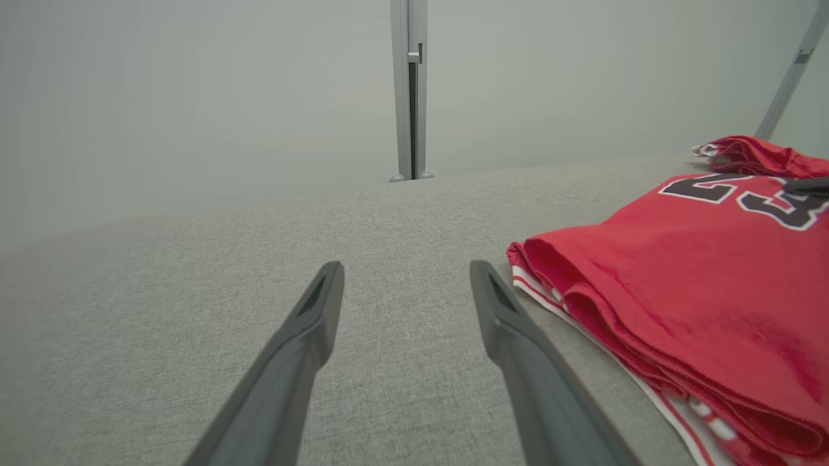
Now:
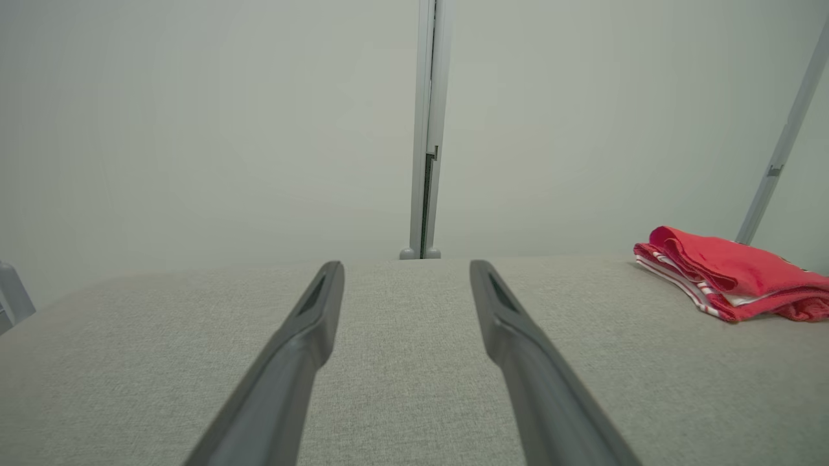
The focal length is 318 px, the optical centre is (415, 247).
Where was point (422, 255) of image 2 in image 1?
[414, 175]
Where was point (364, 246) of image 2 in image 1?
[348, 175]
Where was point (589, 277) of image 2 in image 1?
[615, 180]
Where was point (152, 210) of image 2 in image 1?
[97, 157]
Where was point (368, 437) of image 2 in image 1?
[363, 401]
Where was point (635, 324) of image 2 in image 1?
hidden
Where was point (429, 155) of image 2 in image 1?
[412, 60]
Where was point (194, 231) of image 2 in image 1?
[151, 176]
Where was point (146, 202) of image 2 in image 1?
[87, 149]
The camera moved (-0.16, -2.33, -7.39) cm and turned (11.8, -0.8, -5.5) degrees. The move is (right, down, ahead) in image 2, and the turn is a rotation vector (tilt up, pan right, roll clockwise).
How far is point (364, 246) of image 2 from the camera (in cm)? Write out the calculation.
In image 1: (348, 175)
Lens distortion: small
Without the rotation = (348, 175) rotated by (-11.8, 0.8, 5.5) degrees = (358, 236)
Disparity in y = 236 - 246 = -10 px
Pixels from centre = 236 - 247 = -11 px
Depth = (focal length × move down - pixels from centre × move ahead) / disparity = (318 × (-2.33) - (-11) × (-7.39)) / (-10) = (-740.94 - 81.29) / (-10) = -822.23 / (-10) = 82.2 cm
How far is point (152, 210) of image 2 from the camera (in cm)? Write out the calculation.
In image 1: (97, 157)
Lens distortion: too large to triangulate
Depth by eye ≈ 68.0 cm
